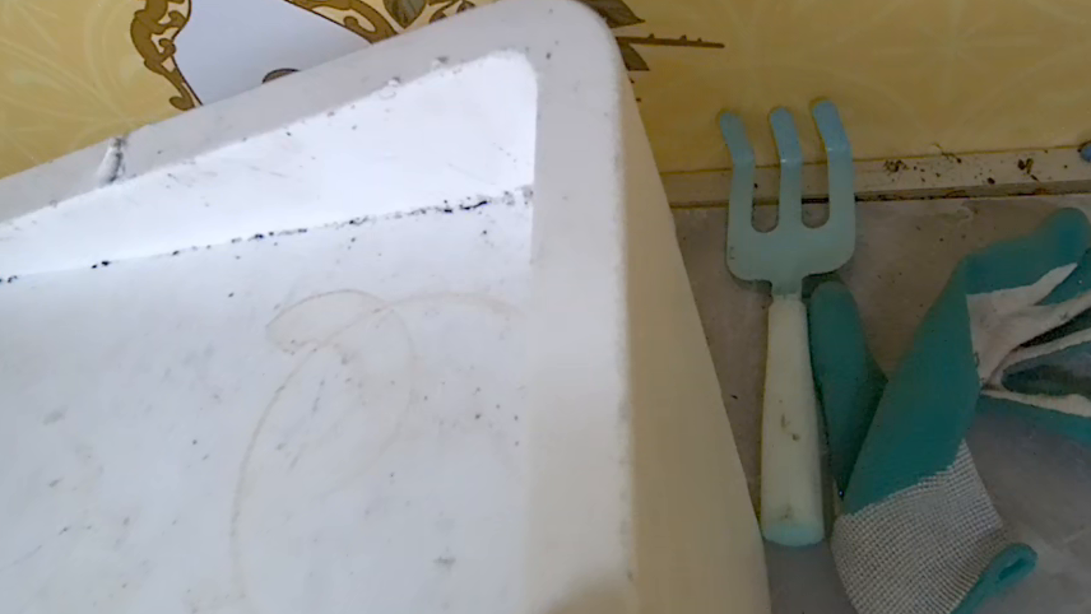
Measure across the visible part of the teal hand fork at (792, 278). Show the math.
Actual size ≈ 19.8 cm
Edge pixels: (784, 109), (805, 545)
Size in the image = √((805 − 784)² + (545 − 109)²) = 437 px
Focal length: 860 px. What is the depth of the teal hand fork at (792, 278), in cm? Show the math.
Depth = focal length × actual size ÷ size in the image = 860 × 19.8 ÷ 437 = 39.0 cm
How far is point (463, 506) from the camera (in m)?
0.14
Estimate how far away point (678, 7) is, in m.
0.40
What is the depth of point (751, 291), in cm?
42.1
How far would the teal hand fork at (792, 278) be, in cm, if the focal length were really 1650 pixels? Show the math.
Depth = focal length × actual size ÷ size in the image = 1650 × 19.8 ÷ 437 = 74.8 cm
